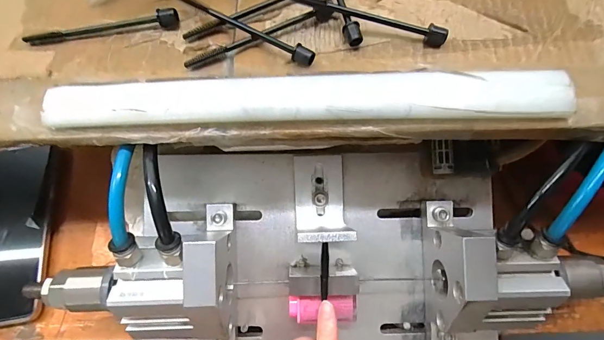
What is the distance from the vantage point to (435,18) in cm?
21.7

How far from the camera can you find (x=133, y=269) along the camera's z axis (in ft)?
0.68

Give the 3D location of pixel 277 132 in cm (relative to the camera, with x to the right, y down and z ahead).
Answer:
(-1.4, -2.1, 19.4)

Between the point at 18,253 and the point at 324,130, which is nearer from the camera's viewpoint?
the point at 324,130

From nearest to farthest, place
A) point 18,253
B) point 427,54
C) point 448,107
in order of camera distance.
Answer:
point 448,107 < point 427,54 < point 18,253

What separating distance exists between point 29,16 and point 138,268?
186mm

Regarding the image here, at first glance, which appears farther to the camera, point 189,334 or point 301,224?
point 301,224

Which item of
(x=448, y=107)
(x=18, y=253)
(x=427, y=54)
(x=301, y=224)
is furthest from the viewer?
(x=18, y=253)

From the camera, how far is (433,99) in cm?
18.2

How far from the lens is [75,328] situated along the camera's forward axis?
0.940 feet

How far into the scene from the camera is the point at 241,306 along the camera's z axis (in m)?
0.26

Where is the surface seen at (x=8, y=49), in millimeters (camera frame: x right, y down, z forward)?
(-193, -79, 222)

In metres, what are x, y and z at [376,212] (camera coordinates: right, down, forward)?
(0.059, 0.034, 0.269)

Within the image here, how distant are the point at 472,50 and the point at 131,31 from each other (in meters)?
0.22

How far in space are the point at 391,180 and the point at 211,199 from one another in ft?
0.48

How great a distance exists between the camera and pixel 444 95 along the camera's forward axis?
0.18 meters

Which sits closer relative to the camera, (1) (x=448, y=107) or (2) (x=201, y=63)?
(1) (x=448, y=107)

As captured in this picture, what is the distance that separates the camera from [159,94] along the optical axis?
0.19 metres

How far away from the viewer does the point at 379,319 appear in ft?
0.87

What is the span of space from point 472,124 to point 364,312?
0.16 metres

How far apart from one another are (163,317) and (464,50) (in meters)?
0.25

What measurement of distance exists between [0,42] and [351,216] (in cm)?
27.2

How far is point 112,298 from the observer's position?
0.20 metres
